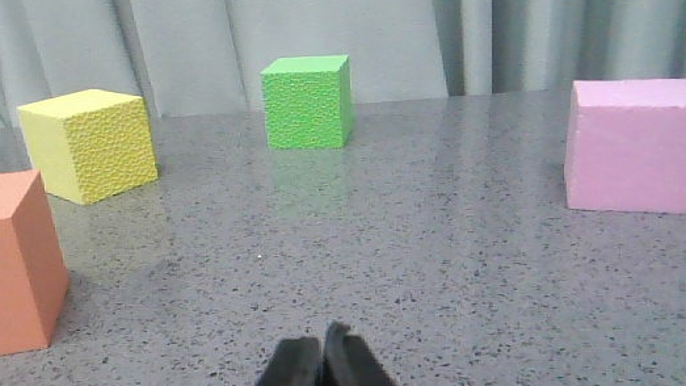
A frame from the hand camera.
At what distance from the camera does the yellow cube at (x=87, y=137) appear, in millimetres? It's roughly 419 millimetres from the lens.
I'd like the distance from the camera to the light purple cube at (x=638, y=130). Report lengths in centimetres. 33.8 centimetres, roughly.
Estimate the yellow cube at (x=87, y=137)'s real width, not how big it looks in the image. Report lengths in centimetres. Roughly 8.2 centimetres.
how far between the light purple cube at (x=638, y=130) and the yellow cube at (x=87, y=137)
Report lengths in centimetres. Roughly 32.7 centimetres in a straight line.
